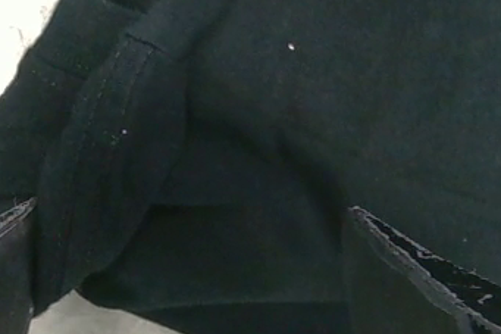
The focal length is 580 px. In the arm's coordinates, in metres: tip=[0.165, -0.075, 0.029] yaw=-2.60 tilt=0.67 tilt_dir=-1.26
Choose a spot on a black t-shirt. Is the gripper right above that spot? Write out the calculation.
Black t-shirt: pixel (453, 15)
Going straight down, the gripper lands at: (183, 196)
Error right in the picture ~ 0.079 m
Error up in the picture ~ 0.052 m
Picture right, in the arm's axes = (cos(yaw), sin(yaw)) = (cos(-2.60), sin(-2.60)) = (-0.857, -0.516)
Picture up, in the arm's axes = (-sin(yaw), cos(yaw)) = (0.516, -0.857)
Move = error right * picture right + error up * picture up = 0.079 * (-0.857, -0.516) + 0.052 * (0.516, -0.857) = (-0.041, -0.085) m
Goal = tip + move = (0.165, -0.075) + (-0.041, -0.085) = (0.124, -0.160) m
Distance to move = sqrt((-0.041)**2 + (-0.085)**2) = 0.094 m
Lined up (within 0.02 m)? 0.094 >= 0.02, so no
